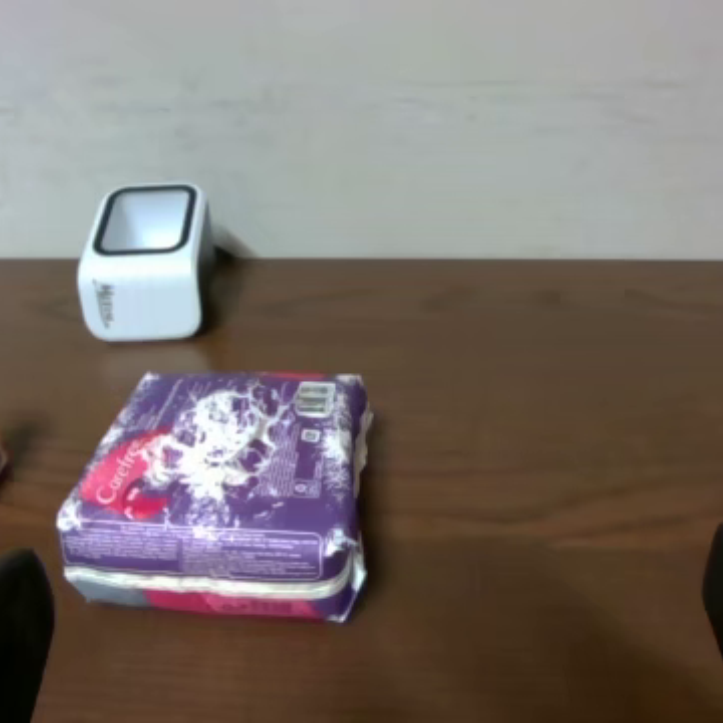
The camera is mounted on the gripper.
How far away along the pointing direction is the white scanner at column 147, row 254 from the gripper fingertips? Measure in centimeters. 38.1 cm.
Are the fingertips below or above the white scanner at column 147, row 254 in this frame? Below.
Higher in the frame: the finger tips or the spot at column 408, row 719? The finger tips.
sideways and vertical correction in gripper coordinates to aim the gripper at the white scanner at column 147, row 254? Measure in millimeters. 155 mm to the left; 53 mm down.
